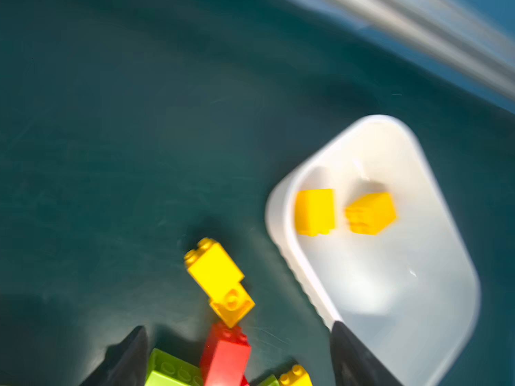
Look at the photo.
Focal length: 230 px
Operator: Euclidean distance to the gripper's fingertips: which is larger, that of the green brick at (168,372) or that of the red lego at (227,350)? Name the object.
Options: the red lego | the green brick
Robot: the green brick
Operator: Toward the green brick at (168,372) in the image: is the yellow lego at (371,212) moved up or down?
Options: down | up
Robot: down
Operator: Imagine someone sliding the yellow lego at (371,212) over to the red lego at (227,350). Right or left, in the image?
Options: left | right
Robot: left
